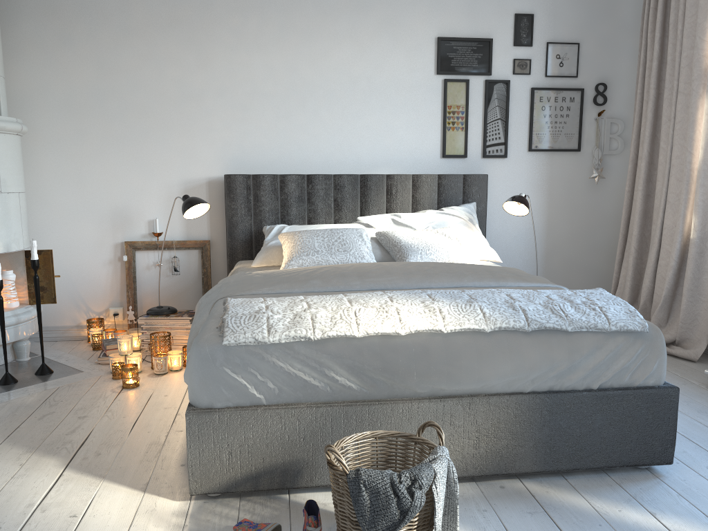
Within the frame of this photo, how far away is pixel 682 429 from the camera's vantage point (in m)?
2.52

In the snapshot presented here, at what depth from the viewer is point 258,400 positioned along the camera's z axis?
6.29ft

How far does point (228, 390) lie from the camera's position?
6.22ft

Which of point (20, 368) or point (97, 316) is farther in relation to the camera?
point (97, 316)

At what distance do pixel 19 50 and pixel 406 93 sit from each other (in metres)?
2.36

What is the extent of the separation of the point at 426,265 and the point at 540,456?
1109 millimetres

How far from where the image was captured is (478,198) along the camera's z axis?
13.1ft

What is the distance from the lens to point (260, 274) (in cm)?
294

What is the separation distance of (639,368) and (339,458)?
3.77ft

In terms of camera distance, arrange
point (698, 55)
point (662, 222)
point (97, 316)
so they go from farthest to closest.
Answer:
point (97, 316) → point (662, 222) → point (698, 55)

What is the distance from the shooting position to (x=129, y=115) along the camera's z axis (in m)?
3.79

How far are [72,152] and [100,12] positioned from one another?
85cm

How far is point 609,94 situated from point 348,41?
1805 mm

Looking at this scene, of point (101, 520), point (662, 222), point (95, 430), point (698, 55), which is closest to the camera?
point (101, 520)

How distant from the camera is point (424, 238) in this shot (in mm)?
3414

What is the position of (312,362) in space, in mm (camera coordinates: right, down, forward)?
(-128, 268, 1910)

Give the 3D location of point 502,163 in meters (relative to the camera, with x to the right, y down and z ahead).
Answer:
(1.00, -0.76, 4.13)

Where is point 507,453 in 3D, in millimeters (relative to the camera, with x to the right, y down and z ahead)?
(513, 591, 2046)

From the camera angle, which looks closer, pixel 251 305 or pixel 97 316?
pixel 251 305

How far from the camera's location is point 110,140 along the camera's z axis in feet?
12.5

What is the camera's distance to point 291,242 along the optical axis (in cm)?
327

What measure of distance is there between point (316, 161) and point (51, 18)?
1.77 meters

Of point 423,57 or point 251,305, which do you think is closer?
point 251,305
